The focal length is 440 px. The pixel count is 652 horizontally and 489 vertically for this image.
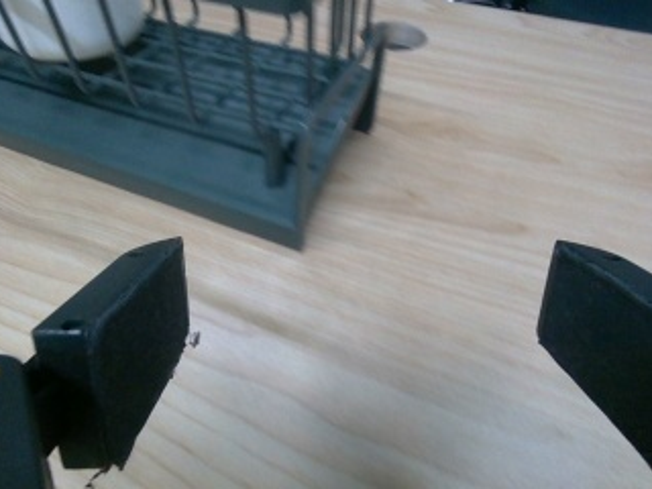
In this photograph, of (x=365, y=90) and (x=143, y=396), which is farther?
(x=365, y=90)

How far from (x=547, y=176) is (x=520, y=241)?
0.169 feet

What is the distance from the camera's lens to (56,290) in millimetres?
171

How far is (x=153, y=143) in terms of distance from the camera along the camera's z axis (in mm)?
203

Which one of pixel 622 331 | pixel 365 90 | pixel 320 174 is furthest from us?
pixel 365 90

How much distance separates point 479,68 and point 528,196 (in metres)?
0.126

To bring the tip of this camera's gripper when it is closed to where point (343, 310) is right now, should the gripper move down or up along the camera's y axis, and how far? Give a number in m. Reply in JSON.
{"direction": "down", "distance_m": 0.019}

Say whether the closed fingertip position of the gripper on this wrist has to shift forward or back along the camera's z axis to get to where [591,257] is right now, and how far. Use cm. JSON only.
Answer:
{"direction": "back", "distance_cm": 3.1}

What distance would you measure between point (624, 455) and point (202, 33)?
0.814 ft

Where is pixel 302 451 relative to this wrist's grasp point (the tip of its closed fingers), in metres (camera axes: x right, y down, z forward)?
(-0.014, 0.057, 0.023)

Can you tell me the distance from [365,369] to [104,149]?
0.508 feet

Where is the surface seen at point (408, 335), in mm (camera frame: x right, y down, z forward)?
(30, 33, 163)

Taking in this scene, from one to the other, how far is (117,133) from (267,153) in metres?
0.084

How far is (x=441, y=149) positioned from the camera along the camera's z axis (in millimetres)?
236

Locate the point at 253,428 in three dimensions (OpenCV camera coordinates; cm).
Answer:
(-2.3, 5.8, 13.9)

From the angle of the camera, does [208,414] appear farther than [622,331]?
Yes

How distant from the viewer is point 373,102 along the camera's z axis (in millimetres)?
230

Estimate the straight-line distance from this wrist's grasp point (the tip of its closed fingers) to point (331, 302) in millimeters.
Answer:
61

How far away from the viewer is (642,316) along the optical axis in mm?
68

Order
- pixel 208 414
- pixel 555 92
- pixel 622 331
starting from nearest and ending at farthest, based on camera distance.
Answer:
1. pixel 622 331
2. pixel 208 414
3. pixel 555 92

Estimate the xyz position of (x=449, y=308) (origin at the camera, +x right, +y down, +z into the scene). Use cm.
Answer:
(4.7, 2.5, 17.1)

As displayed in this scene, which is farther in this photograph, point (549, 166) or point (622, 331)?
point (549, 166)

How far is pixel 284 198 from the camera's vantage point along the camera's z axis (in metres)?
0.185

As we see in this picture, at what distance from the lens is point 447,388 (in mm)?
150

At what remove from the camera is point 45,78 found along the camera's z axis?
224 millimetres

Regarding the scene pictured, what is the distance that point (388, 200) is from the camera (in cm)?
20.9

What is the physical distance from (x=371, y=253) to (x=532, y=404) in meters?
0.081
